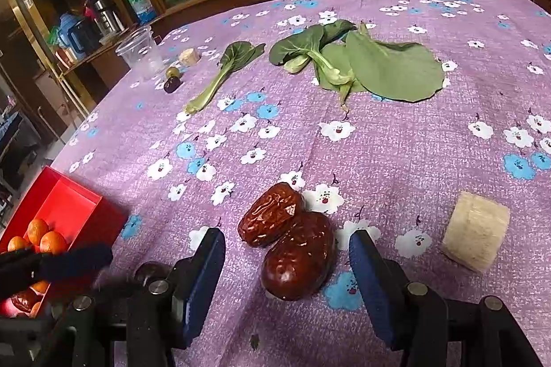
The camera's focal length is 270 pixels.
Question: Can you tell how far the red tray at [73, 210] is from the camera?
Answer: Around 24.8 centimetres.

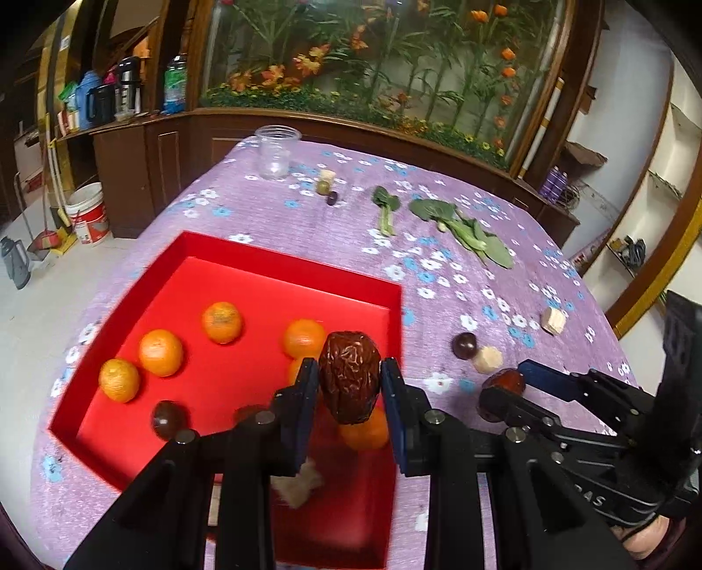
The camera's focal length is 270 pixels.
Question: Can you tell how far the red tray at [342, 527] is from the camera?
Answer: Around 12.6 centimetres.

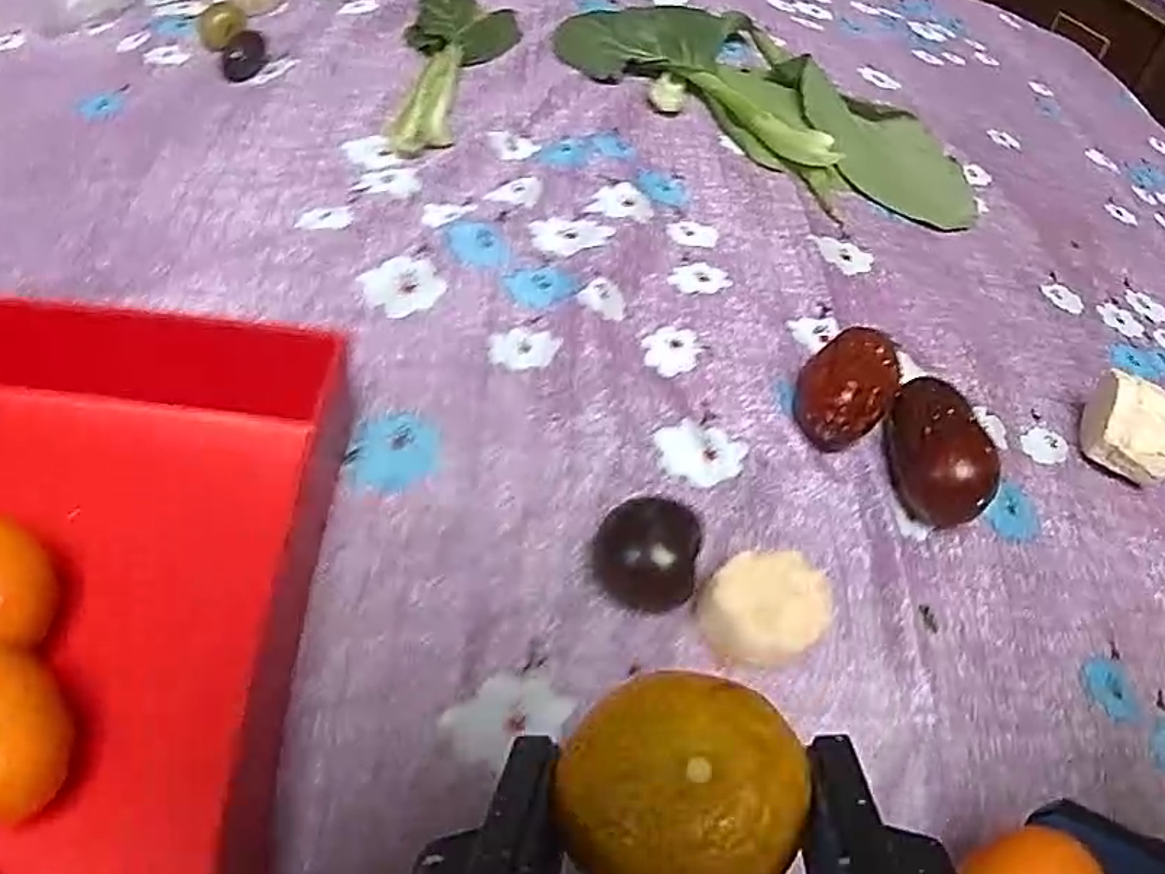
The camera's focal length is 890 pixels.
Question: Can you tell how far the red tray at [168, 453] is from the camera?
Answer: Around 20.0 centimetres.

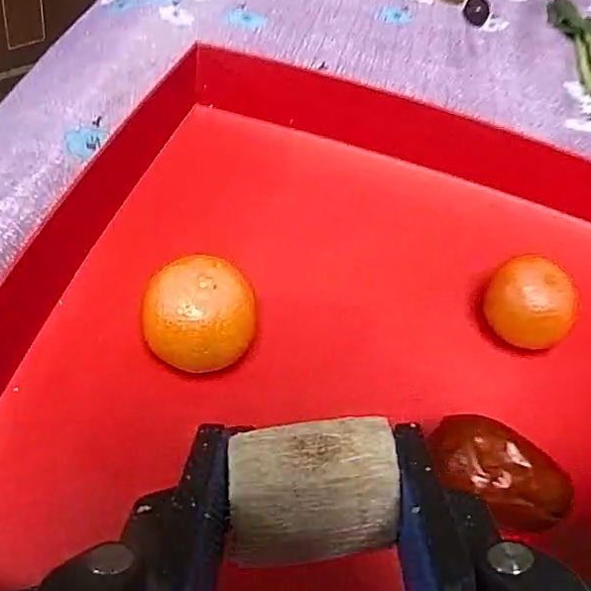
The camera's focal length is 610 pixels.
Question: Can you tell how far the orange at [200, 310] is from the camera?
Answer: Around 17.1 centimetres.

